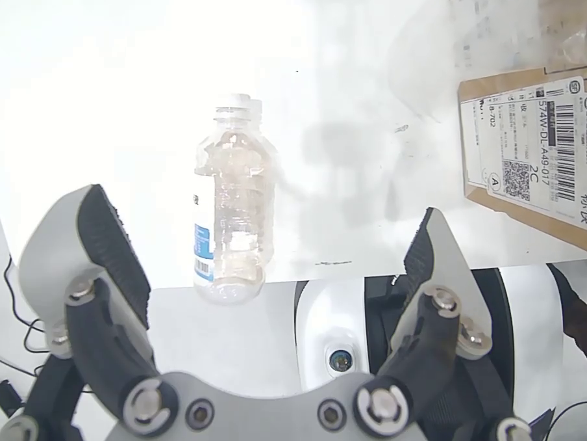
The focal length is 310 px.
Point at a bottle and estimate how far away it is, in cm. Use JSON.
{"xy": [232, 174], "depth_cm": 26.5}
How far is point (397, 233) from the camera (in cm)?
30.7
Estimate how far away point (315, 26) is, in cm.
27.5
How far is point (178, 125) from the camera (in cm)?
30.0
